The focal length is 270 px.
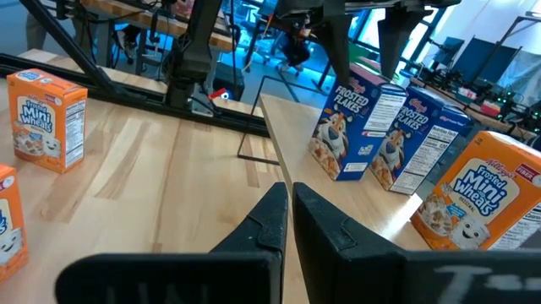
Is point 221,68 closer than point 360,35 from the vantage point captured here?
Yes

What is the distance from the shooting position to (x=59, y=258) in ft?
0.956

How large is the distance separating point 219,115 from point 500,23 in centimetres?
433.7

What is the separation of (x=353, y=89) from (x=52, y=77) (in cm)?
38.0

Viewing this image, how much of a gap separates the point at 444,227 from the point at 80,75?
2.335ft

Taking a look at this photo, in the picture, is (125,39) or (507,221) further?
(125,39)

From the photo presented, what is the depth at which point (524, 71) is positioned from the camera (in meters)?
3.060

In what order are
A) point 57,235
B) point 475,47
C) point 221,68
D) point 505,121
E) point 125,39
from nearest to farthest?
point 57,235, point 221,68, point 125,39, point 505,121, point 475,47

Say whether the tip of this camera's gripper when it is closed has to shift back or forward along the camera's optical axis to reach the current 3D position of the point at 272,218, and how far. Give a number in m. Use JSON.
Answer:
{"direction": "back", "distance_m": 0.035}

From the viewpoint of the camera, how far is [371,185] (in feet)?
1.160

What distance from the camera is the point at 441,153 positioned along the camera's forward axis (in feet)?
1.077

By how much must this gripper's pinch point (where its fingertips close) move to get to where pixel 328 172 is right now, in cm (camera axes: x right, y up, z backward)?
(6.3, -0.9, -23.2)

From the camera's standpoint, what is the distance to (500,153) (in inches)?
9.31

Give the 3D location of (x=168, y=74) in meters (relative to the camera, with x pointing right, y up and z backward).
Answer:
(-0.217, 0.164, -0.591)

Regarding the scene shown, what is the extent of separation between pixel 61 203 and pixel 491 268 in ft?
1.414

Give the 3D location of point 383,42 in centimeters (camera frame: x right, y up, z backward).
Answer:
(13.0, 12.3, -31.1)

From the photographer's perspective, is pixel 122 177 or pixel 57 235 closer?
pixel 57 235

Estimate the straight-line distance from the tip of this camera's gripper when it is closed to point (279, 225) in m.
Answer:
0.040

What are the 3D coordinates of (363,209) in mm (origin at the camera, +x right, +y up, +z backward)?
(103, -65, -298)

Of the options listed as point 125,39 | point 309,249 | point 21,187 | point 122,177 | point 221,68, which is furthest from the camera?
point 125,39

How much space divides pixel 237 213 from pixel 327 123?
0.674ft

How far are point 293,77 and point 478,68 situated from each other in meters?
2.512

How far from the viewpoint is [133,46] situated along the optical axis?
8.835ft

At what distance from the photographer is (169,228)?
371 millimetres

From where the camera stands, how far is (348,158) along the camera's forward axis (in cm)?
31.5

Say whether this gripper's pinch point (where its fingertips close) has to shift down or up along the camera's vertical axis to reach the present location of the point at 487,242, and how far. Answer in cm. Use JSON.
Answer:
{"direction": "down", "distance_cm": 6.1}

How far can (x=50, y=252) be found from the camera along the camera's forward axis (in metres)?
0.293
